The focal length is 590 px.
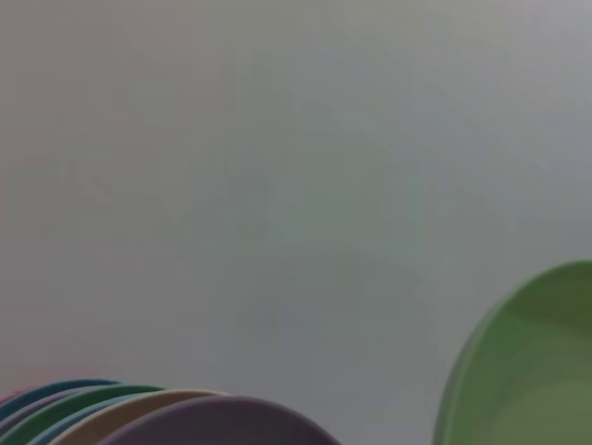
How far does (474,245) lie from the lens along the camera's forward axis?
1.366 feet

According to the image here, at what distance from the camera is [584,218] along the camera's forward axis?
435mm

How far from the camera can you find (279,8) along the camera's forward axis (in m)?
0.42

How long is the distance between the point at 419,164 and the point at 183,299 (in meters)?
0.19

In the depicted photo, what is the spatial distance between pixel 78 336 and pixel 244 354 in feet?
0.34

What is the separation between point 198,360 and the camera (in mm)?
375

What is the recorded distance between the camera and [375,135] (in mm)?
415

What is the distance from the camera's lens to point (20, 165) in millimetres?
392

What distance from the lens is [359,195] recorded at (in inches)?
16.04

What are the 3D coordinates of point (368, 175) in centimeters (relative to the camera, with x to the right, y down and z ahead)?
(5.1, -3.2, 41.0)

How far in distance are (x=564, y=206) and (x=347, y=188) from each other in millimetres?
161

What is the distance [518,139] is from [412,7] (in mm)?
123

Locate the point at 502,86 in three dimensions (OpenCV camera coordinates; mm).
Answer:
(150, -99, 436)

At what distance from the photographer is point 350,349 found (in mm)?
390

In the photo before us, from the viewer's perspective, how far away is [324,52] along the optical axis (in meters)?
0.42

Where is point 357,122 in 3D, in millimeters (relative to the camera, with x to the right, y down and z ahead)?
(43, -70, 415)

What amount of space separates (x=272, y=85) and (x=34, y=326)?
0.22 meters

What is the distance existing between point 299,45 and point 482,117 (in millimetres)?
141
